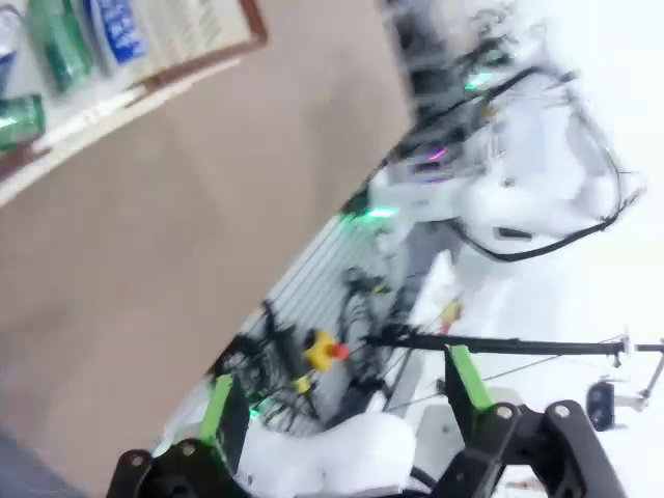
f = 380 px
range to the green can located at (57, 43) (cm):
26.5
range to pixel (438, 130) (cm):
270.8
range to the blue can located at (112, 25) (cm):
31.3
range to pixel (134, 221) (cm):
41.3
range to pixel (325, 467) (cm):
45.5
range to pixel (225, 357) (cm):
68.1
